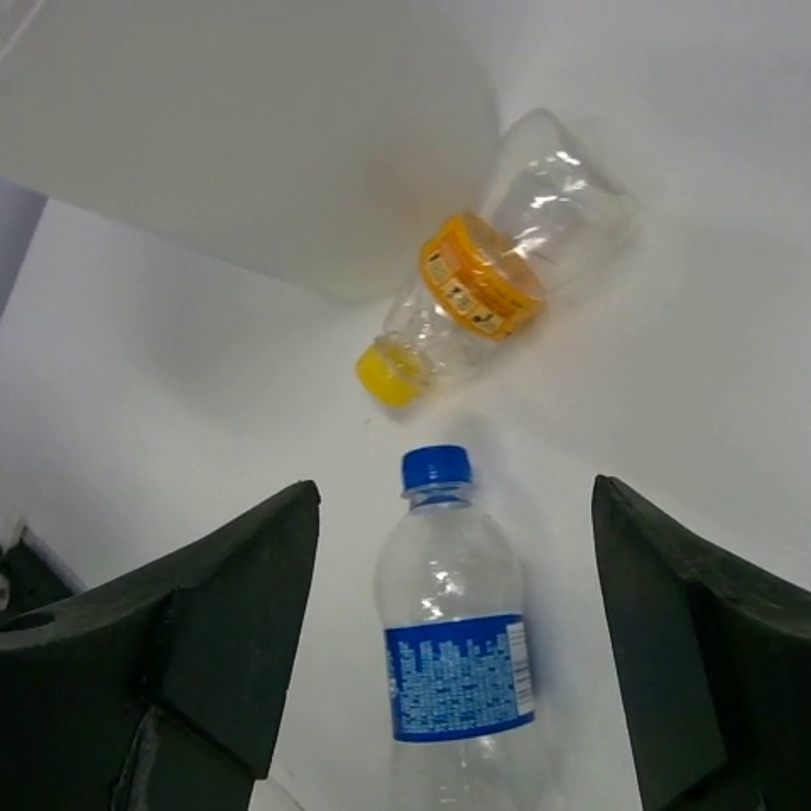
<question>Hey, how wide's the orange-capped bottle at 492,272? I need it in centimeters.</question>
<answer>5.4</answer>
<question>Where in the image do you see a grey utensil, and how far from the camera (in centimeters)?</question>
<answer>Can't see any grey utensil</answer>
